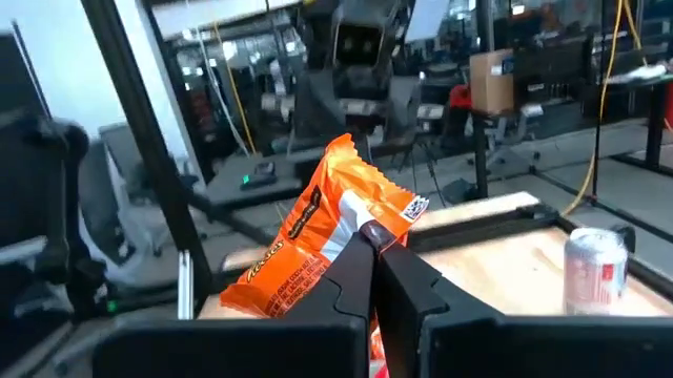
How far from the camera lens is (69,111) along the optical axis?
224.1 centimetres

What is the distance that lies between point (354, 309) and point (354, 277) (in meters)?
0.014

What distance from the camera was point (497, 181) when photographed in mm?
3053

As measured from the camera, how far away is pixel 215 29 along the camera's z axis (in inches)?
127.49

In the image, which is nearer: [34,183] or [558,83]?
[34,183]

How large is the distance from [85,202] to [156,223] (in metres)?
1.517

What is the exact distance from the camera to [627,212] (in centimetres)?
220.3

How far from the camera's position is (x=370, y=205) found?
0.115m

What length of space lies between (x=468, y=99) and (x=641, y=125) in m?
2.397

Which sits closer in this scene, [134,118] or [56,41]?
[134,118]

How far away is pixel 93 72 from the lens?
2659 mm

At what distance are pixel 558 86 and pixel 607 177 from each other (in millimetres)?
1158

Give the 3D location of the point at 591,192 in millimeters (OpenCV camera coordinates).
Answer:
(1742, 24, 2368)

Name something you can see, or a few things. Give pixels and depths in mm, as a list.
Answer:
- orange candy packet (306, 247): 123 mm

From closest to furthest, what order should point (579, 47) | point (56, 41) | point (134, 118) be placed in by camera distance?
1. point (134, 118)
2. point (579, 47)
3. point (56, 41)

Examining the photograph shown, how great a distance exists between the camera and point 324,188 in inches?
4.85

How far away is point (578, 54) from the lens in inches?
79.87

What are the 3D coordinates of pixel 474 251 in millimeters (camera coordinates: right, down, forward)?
(260, 123, 670)
